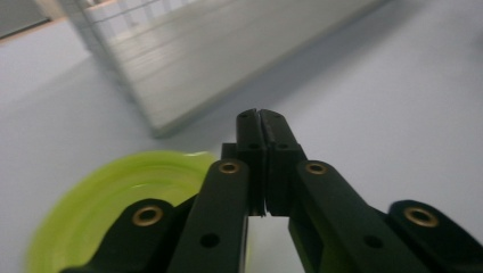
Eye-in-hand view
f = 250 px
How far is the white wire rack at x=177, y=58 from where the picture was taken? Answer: Approximately 265 millimetres
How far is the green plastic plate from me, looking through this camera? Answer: Approximately 177 millimetres
